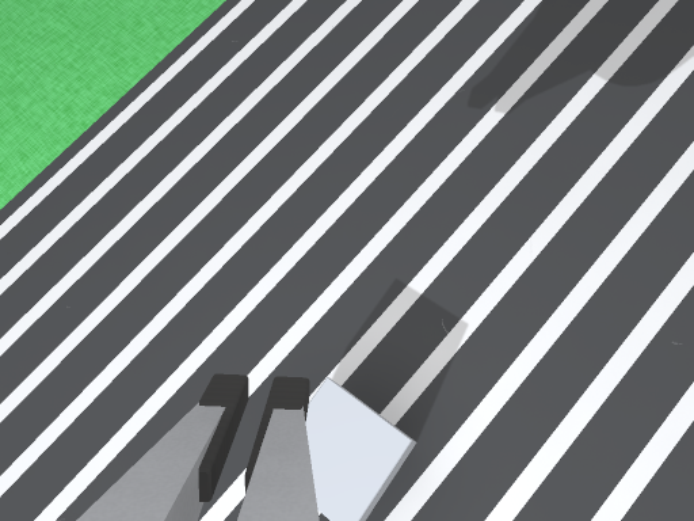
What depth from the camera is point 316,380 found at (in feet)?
0.83

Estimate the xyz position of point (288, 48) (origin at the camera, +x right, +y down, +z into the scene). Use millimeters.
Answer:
(-37, -134, 328)

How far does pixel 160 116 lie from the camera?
0.33 meters

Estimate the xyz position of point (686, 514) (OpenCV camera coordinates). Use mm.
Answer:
(136, 102, 209)

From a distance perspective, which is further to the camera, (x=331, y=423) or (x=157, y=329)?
(x=157, y=329)

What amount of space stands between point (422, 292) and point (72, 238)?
206 mm

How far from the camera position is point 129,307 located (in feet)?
0.93

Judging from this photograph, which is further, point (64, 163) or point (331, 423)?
point (64, 163)

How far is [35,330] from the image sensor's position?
0.29 m

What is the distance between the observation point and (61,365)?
278 mm

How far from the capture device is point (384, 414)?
24.1cm

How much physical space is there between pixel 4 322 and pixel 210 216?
13.0 cm

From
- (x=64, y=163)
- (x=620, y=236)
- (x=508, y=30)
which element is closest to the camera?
(x=620, y=236)

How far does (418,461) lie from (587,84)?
21.7cm

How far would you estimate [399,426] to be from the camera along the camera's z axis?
23.8 centimetres

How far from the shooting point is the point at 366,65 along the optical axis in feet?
1.03

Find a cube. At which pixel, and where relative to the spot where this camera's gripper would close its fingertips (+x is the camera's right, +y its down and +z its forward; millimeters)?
[351, 453], offset (23, 42, 67)

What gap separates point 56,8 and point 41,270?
146.9 cm
